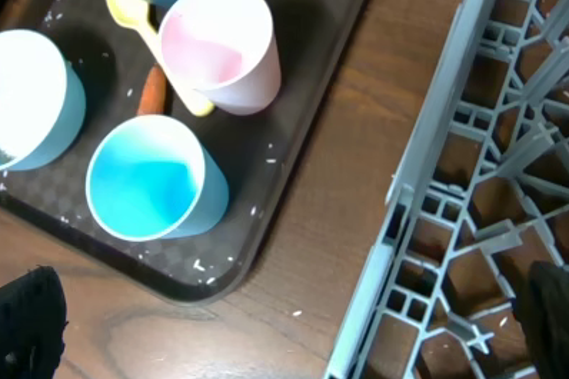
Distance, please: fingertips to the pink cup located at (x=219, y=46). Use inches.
10.8 in
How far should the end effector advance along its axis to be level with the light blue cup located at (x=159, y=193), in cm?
22.0 cm
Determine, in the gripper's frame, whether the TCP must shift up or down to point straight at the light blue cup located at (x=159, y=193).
Down
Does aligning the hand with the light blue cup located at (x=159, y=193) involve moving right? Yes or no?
No
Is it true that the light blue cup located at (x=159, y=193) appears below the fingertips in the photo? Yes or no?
No
